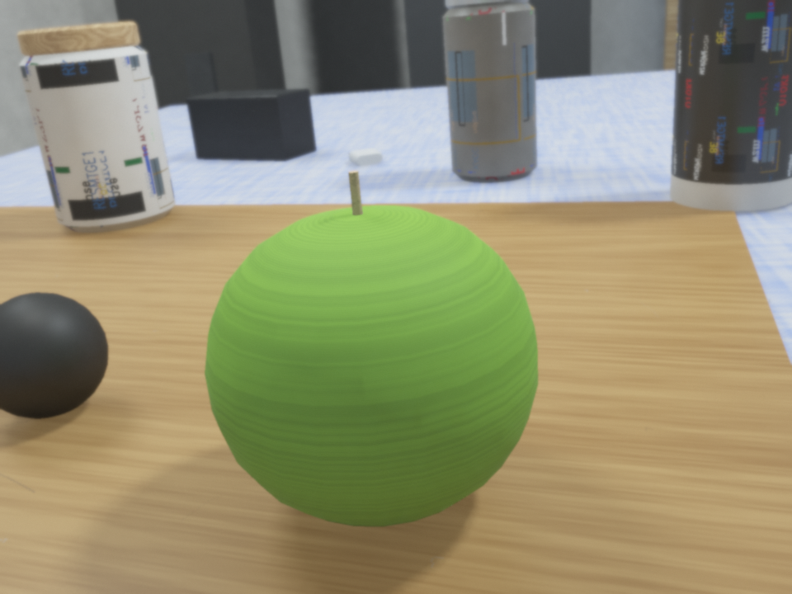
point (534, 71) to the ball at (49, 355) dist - 40.2 cm
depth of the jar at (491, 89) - 52.0 cm
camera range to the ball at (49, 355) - 23.9 cm
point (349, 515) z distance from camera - 16.8 cm
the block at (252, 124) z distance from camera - 70.8 cm
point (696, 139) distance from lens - 42.3 cm
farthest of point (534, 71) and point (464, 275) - point (534, 71)
